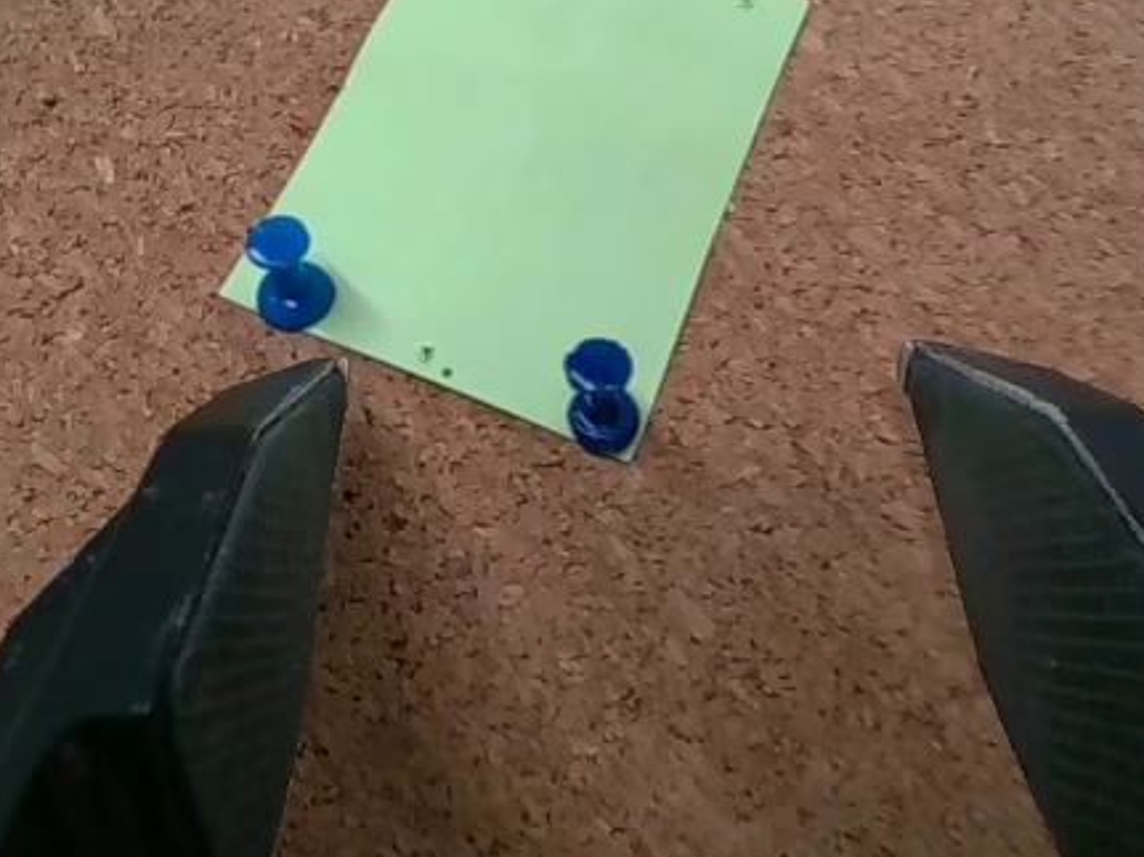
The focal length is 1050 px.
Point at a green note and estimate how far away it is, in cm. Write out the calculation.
Pixel: (529, 160)
Endpoints: (343, 81), (716, 227)
Span in the image = sqrt((716 - 343)**2 + (227 - 81)**2) = 401 px
Real span ~ 5.0 cm
Distance = focal length * real span / span in the image = 1050 * 5.0 / 401 = 13.1 cm
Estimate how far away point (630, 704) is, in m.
0.095
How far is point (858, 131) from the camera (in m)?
0.133
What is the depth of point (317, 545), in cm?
9.3
